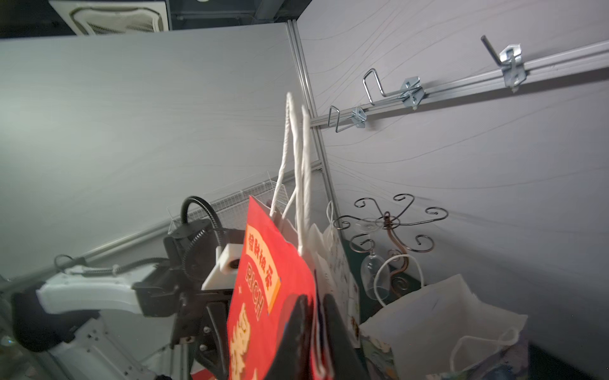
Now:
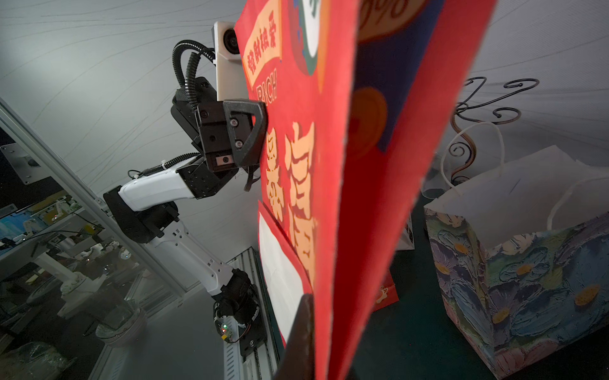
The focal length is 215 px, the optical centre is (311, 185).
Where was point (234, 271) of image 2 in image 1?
[157, 377]
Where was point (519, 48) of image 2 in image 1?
[437, 178]
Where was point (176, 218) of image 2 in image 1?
[96, 314]
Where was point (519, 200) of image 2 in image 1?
[439, 319]
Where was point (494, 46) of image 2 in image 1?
[420, 172]
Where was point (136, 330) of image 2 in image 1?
out of view
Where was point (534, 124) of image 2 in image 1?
[453, 236]
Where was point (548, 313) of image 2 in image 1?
out of view
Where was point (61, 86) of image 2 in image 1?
out of view
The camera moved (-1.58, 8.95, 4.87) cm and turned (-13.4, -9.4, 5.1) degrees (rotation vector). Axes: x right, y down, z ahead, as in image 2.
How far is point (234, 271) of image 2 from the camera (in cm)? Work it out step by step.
In image 1: (157, 377)
Lens distortion: small, but non-square pixels can throw off triangulation
Estimated depth ≈ 56.9 cm
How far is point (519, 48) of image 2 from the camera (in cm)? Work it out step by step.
In image 1: (437, 178)
Lens distortion: small, but non-square pixels can throw off triangulation
Estimated depth ≈ 44.7 cm
